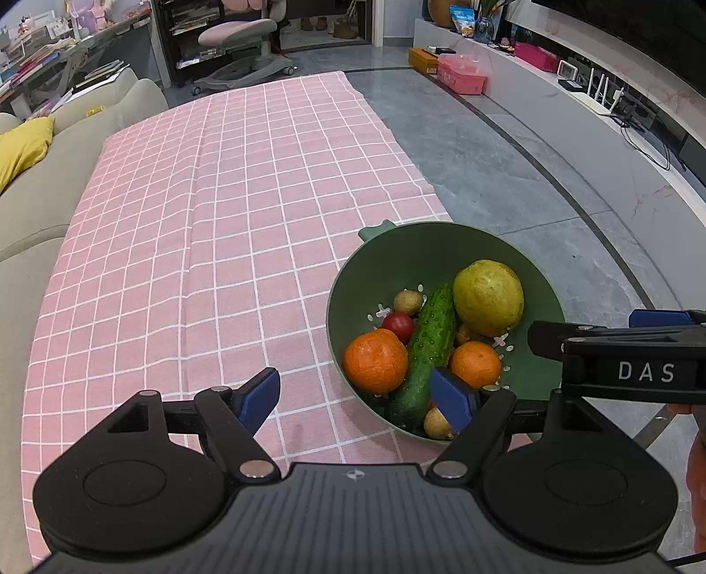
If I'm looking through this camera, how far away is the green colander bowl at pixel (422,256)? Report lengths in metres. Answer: 0.315
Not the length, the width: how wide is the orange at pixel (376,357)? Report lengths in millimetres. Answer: 48
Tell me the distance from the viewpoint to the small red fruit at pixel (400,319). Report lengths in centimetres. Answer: 30.2
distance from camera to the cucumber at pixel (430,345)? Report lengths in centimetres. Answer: 26.2
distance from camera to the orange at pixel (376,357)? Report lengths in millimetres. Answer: 235
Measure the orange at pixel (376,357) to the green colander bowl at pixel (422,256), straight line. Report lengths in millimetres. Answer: 126
